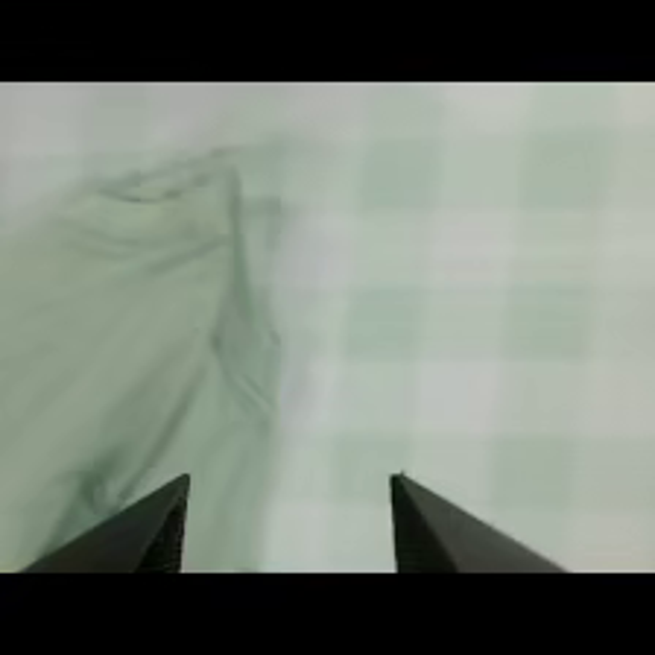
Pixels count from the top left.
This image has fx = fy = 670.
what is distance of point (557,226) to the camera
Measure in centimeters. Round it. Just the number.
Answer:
33
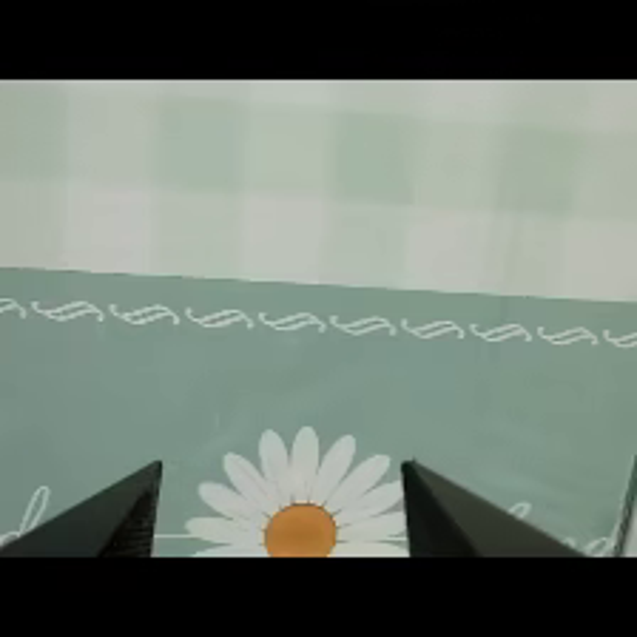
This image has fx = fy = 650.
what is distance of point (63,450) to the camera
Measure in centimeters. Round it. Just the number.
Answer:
33
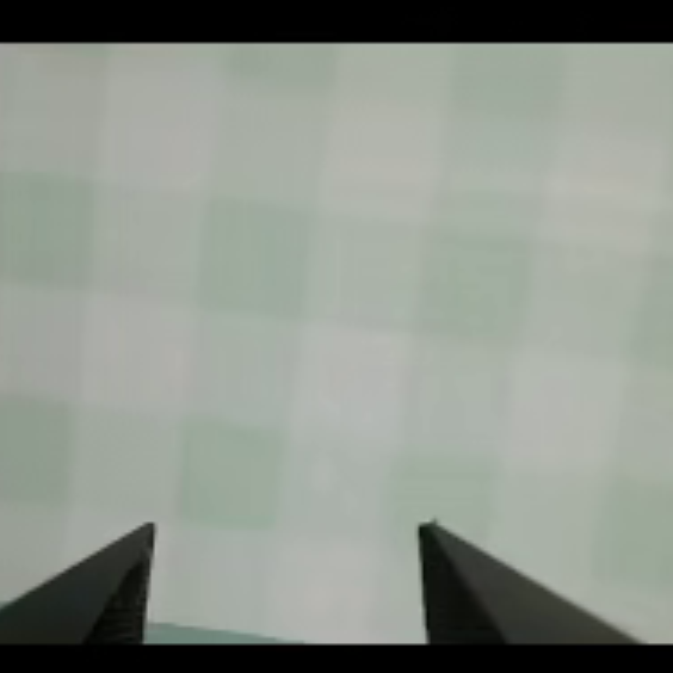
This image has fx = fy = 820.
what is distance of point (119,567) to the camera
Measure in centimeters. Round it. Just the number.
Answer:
16
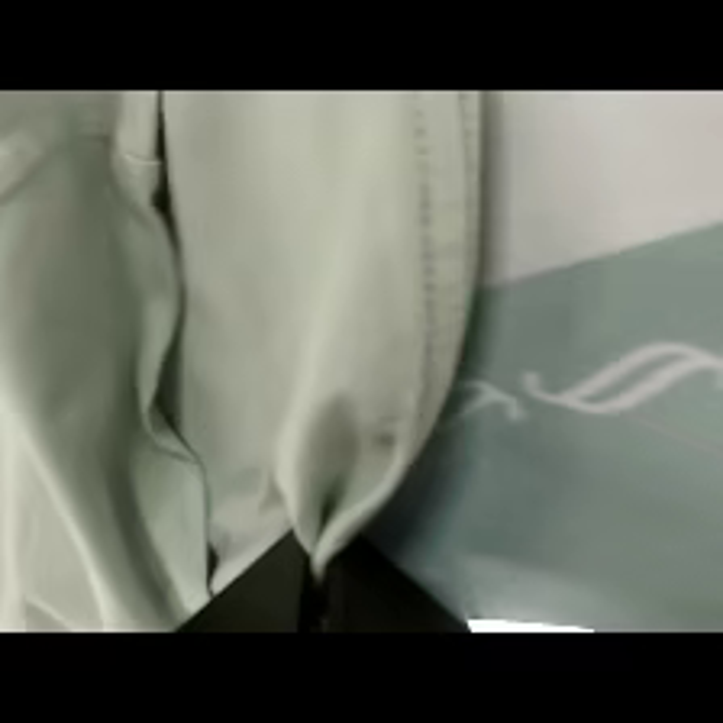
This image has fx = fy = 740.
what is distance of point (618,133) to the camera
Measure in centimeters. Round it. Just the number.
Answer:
10
